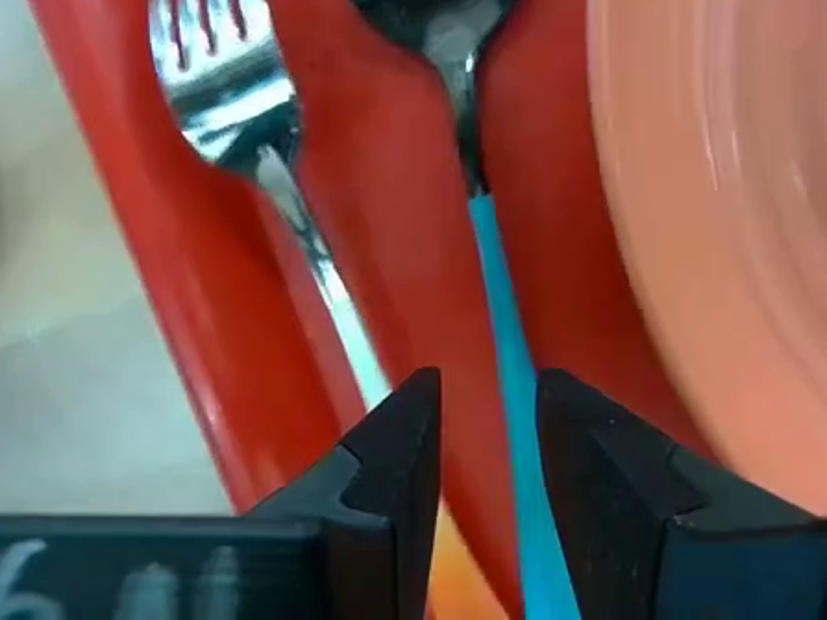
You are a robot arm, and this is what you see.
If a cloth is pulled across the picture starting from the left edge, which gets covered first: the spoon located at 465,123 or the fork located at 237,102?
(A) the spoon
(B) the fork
B
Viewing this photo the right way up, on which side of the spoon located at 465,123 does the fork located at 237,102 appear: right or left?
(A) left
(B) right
A
